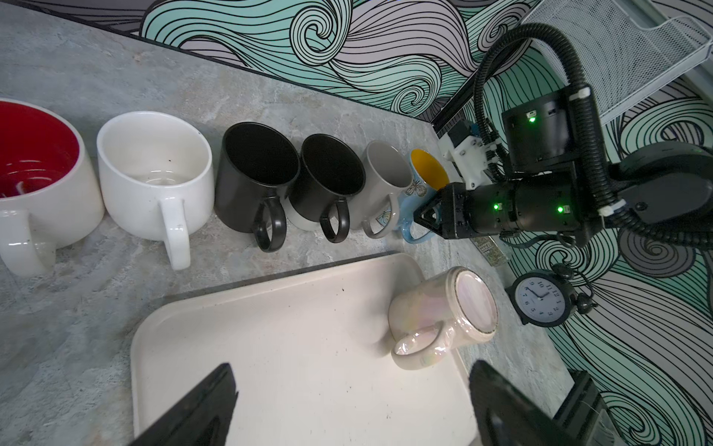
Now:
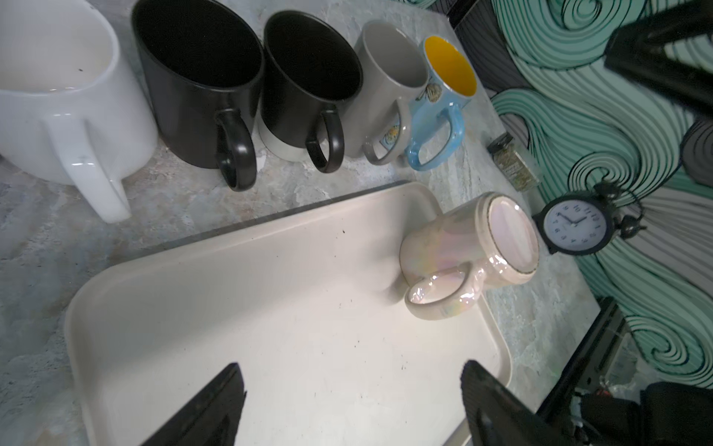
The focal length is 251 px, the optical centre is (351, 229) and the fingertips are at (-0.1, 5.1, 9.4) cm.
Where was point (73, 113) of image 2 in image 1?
[177, 197]
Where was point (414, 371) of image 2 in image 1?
[398, 420]
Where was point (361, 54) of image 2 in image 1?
[365, 164]
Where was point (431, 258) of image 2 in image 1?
[414, 317]
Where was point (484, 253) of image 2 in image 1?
[453, 314]
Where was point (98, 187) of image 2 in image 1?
[181, 244]
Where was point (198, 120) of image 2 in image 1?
[246, 200]
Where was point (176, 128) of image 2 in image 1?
[228, 204]
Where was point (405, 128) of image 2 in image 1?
[395, 214]
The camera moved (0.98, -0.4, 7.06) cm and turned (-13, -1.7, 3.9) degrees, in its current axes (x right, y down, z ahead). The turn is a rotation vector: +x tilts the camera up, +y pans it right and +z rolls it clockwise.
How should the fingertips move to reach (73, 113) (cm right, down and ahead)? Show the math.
In image 1: (177, 197)
Lens distortion: small
Without the rotation = (177, 197) rotated by (13, 1.7, -3.9) degrees = (176, 150)
Disparity in x = 176 - 73 = 103 px
Pixels from centre = 176 - 351 = -175 px
Depth = (focal length · move right - pixels from centre · move ahead) / disparity = (251 · 0.98 - (-175) · 7.06) / 103 = (245.98 - (-1235.5)) / 103 = 1481.48 / 103 = 14.4 cm
Right of the camera ≈ -16.0 cm
Down from the camera ≈ -6.4 cm
From the fingertips = (right, down, depth) - fingertips = (-16.0, -6.4, 14.4) - (-0.1, 5.1, 9.4) = (-15.9, -11.5, 5.0) cm
Between the fingers? no
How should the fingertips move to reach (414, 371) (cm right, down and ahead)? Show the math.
In image 1: (398, 420)
Lens distortion: small, but non-square pixels can throw off triangulation
Estimated depth ≈ 27.0 cm
Right of the camera ≈ 6.8 cm
Down from the camera ≈ 14.3 cm
From the fingertips = (right, down, depth) - fingertips = (6.8, 14.3, 27.0) - (-0.1, 5.1, 9.4) = (6.9, 9.2, 17.6) cm
Between the fingers? no
